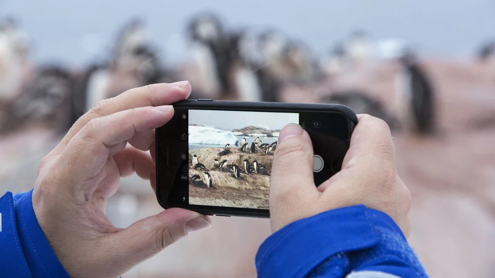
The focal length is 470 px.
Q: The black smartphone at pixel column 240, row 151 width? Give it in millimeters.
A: Around 83 millimeters.
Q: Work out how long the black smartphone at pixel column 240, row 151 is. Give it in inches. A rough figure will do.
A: Around 6 inches.
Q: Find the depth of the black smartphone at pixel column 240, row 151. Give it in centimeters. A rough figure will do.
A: Around 32 centimeters.
